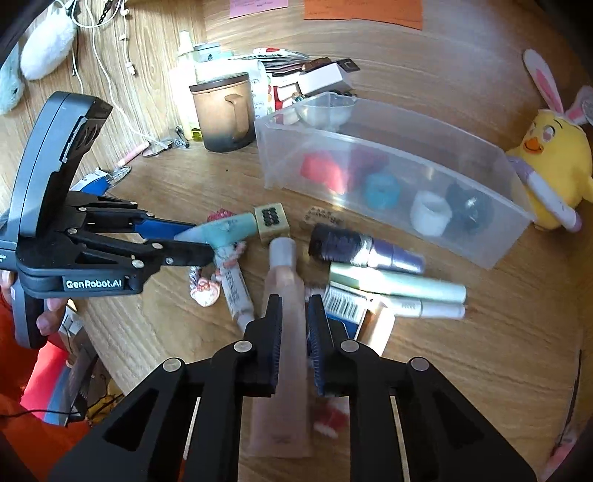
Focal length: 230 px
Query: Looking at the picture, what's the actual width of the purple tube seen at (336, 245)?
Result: 0.021 metres
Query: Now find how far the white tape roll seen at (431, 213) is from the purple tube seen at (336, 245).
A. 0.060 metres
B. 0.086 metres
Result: B
